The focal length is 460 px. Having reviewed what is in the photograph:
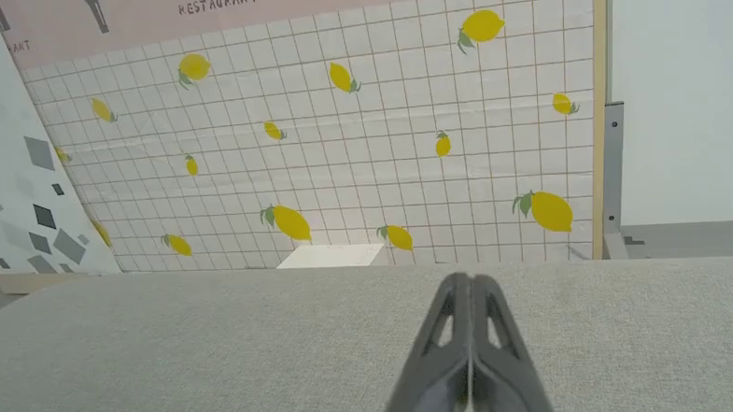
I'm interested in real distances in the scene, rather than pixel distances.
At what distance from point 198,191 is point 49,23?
17.88 inches

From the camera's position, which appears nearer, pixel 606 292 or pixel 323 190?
pixel 606 292

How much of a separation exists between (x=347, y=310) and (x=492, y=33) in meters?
0.609

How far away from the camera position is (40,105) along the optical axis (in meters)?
1.238

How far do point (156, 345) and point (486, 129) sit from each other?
663 millimetres

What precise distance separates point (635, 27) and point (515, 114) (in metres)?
0.320

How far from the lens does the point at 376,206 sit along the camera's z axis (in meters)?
1.027

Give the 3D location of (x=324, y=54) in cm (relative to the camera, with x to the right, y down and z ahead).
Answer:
(-7.4, -28.7, 93.4)

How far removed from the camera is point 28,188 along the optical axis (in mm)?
1390

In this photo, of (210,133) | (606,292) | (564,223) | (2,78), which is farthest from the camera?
(2,78)

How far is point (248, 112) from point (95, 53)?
1.184ft

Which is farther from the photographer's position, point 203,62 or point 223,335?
point 203,62

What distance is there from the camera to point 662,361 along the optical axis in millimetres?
258

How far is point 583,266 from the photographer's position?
39.8 cm

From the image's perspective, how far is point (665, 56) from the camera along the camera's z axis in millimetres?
861

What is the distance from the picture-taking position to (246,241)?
120.4 centimetres

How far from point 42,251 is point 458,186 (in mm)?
1271

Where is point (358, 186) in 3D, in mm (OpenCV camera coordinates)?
(-14, -41, 1024)

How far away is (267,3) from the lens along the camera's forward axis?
934 millimetres

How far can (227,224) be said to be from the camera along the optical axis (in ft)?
3.936

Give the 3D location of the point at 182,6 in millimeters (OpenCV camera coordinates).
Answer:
(-348, -385, 995)

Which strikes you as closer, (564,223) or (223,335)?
(223,335)

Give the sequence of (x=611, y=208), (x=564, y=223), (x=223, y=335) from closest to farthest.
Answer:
(x=223, y=335) → (x=564, y=223) → (x=611, y=208)
